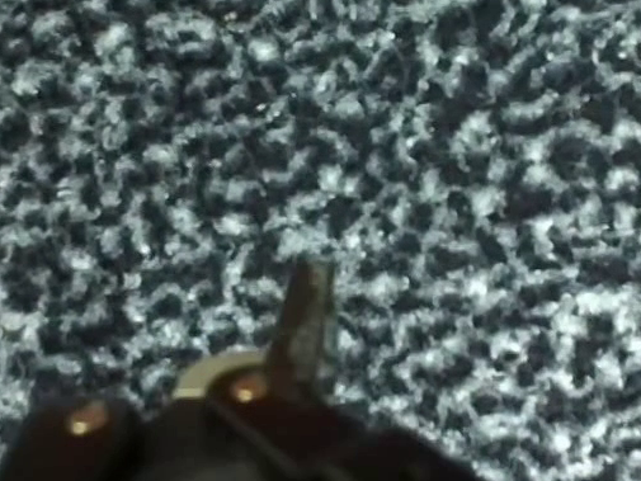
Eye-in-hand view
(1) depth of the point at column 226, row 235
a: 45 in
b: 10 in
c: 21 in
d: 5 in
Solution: b: 10 in
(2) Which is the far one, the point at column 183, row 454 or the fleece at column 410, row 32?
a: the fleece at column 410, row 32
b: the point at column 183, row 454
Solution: a: the fleece at column 410, row 32
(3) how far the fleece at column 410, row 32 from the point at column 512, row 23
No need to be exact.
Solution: 1 in
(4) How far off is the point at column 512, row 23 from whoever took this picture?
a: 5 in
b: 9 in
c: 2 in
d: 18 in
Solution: b: 9 in
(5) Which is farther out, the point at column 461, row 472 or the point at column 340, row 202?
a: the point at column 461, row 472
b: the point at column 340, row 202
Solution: b: the point at column 340, row 202
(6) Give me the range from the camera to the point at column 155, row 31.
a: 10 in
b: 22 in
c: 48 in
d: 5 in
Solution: a: 10 in
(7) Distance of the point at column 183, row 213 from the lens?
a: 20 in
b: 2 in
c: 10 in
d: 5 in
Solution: c: 10 in
